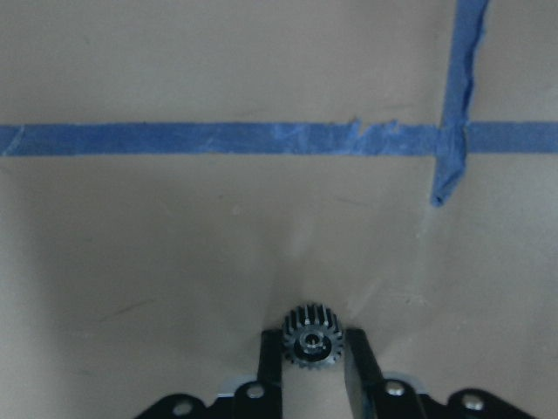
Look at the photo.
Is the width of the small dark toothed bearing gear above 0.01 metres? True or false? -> True
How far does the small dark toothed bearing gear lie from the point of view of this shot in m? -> 0.146 metres
